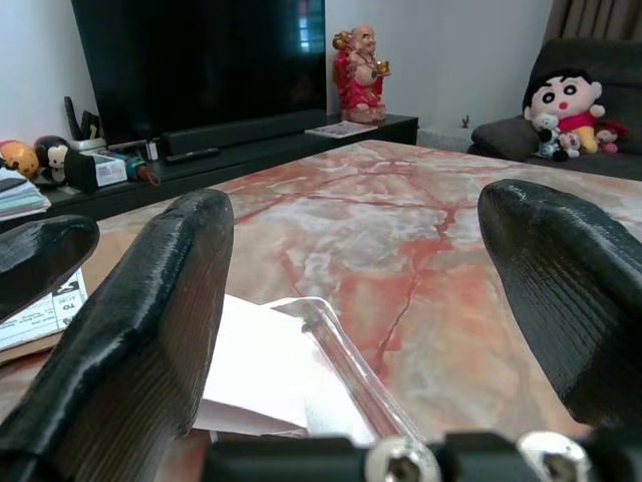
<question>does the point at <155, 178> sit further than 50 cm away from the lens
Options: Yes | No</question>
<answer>Yes</answer>
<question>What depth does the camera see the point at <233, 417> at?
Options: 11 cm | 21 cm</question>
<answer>21 cm</answer>
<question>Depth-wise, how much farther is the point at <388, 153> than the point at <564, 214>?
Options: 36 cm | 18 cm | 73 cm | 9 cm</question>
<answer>73 cm</answer>
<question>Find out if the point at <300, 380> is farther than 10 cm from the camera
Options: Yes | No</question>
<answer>Yes</answer>
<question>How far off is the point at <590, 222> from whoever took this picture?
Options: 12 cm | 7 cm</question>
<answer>7 cm</answer>
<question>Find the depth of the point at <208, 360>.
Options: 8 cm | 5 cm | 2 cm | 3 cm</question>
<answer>8 cm</answer>
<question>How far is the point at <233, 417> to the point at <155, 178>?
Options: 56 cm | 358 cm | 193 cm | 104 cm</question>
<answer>104 cm</answer>
